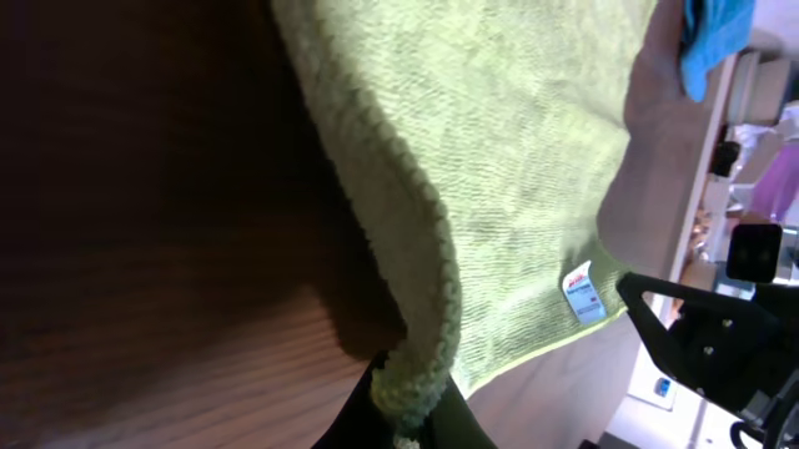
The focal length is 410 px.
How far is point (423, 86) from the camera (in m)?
0.118
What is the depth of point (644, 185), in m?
0.451
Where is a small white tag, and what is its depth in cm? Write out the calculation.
Pixel: (587, 304)
Endpoints: (575, 270), (591, 323)
Apparent span = sqrt((591 - 575)^2 + (323 - 270)^2) = 55 px
Real span ≈ 4.0 cm
Distance from the camera = focal length * real span / apparent span = 410 * 4.0 / 55 = 29.8 cm
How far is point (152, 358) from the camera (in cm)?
8.1
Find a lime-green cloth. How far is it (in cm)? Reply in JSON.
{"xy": [465, 91], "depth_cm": 13.5}
